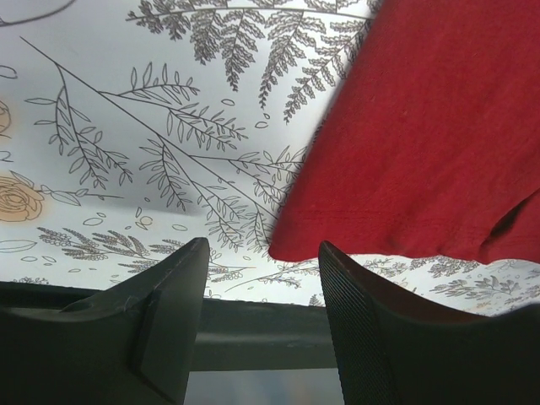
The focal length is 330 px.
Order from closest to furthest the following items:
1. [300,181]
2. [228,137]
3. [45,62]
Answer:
1. [45,62]
2. [228,137]
3. [300,181]

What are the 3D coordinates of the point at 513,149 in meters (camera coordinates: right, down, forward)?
(0.124, -0.028, 0.162)

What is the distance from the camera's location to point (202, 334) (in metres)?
0.254

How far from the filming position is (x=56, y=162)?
128 mm

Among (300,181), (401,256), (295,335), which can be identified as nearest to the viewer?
(300,181)

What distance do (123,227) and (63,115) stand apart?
6.1 centimetres

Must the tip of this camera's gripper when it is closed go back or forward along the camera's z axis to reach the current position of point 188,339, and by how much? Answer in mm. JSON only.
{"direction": "back", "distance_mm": 35}

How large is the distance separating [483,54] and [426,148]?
4.2cm

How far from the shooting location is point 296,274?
0.217 meters

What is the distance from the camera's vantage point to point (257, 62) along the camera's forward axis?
11.5 centimetres

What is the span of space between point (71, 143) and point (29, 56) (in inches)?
1.25

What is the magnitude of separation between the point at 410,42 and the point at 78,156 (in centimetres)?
13.0

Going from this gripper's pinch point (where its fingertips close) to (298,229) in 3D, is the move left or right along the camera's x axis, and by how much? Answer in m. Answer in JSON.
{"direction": "right", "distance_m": 0.020}

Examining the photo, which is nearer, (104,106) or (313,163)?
(104,106)

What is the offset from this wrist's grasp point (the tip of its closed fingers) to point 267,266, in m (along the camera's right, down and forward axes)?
(0.004, 0.019, 0.055)

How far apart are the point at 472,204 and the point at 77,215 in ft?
0.678

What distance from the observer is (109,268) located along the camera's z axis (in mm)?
178

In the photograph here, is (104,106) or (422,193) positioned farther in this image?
(422,193)

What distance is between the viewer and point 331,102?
0.132 meters

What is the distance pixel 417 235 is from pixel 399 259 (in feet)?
0.129

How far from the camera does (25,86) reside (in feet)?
0.349

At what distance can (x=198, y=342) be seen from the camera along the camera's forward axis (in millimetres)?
262

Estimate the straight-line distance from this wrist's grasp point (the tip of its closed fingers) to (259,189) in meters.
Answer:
0.027

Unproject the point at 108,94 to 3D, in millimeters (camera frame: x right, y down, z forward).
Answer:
(-53, -38, 113)

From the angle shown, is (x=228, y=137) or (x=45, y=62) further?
(x=228, y=137)

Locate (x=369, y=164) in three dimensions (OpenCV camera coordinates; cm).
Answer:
(4.9, -1.9, 15.2)

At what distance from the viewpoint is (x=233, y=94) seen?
4.78 inches
